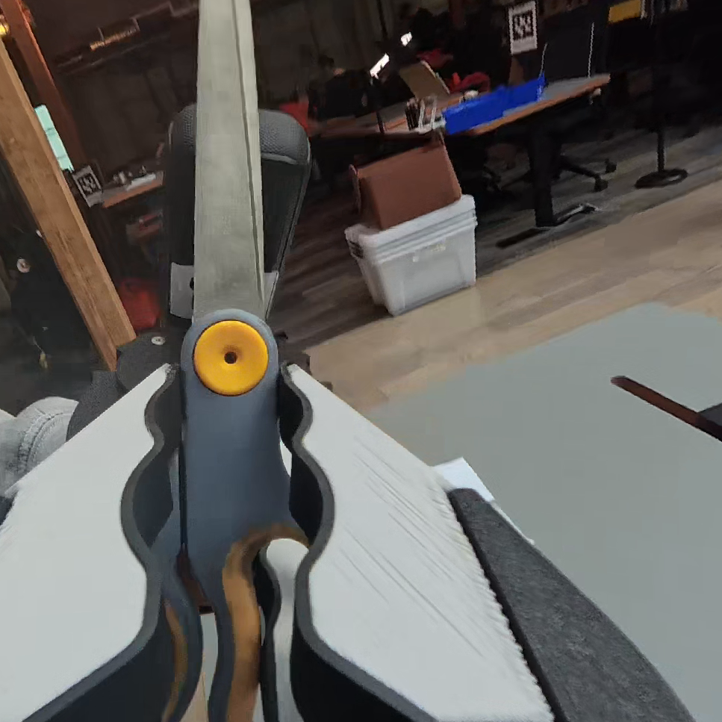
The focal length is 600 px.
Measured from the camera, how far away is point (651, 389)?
2.693 feet

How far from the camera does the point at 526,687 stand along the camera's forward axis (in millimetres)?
68

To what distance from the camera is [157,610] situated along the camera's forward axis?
6.7 cm

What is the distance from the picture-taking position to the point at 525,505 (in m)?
0.67

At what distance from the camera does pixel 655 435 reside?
73.9 cm

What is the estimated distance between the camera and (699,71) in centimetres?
482.3

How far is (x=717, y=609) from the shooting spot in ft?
1.72

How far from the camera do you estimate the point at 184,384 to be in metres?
0.13

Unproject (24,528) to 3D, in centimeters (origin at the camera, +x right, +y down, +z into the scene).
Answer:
(-4.9, 2.5, 7.6)

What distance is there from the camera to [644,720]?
0.07 meters

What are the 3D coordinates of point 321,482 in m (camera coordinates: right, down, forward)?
(-0.008, 0.021, 0.097)

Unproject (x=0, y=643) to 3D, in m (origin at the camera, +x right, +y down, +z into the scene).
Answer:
(-0.042, 0.033, 0.060)
